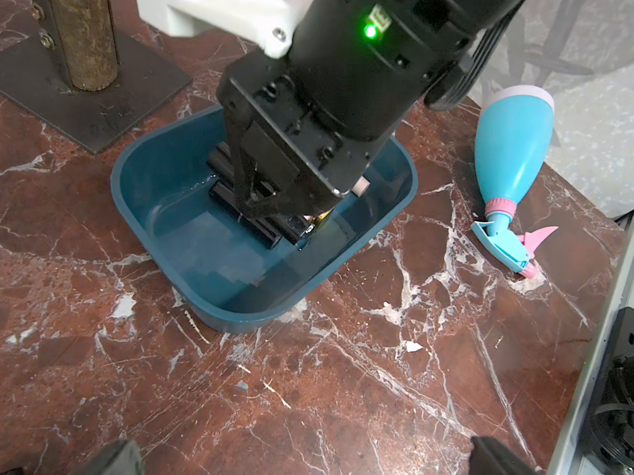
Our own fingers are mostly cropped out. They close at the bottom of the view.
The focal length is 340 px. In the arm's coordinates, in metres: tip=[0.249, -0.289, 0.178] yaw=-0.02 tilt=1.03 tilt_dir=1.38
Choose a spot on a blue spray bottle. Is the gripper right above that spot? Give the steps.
Blue spray bottle: at (514, 129)
Spot straight below the gripper: (237, 468)
Offset right in the picture ≈ 0.287 m
Offset up in the picture ≈ 0.327 m
Picture right, in the arm's axes = (cos(yaw), sin(yaw)) = (cos(-0.02), sin(-0.02)) = (1.000, -0.020)
Picture up, in the arm's axes = (-sin(yaw), cos(yaw)) = (0.020, 1.000)
Move = offset right × picture right + offset up × picture up = 0.287 × (1.000, -0.020) + 0.327 × (0.020, 1.000) = (0.294, 0.321) m
Goal = tip + move = (0.249, -0.289) + (0.294, 0.321) = (0.543, 0.032) m
Distance to move = √(0.294² + 0.321²) = 0.435 m
Lined up (within 0.02 m)? 0.435 ≥ 0.02, so no
